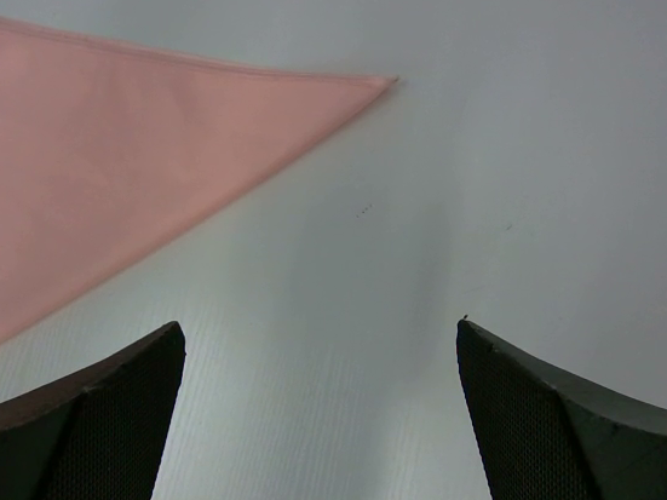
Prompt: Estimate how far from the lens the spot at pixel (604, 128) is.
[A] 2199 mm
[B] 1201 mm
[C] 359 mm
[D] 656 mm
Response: C

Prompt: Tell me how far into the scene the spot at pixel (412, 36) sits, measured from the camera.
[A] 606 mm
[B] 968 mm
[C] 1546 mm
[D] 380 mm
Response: D

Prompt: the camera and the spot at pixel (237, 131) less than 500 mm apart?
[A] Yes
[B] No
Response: A

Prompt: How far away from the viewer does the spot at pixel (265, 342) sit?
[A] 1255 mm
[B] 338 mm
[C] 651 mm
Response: B

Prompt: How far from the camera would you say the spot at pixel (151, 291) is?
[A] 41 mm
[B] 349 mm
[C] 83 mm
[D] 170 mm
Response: B

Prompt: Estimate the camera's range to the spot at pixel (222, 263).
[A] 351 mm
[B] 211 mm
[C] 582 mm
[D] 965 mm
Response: A

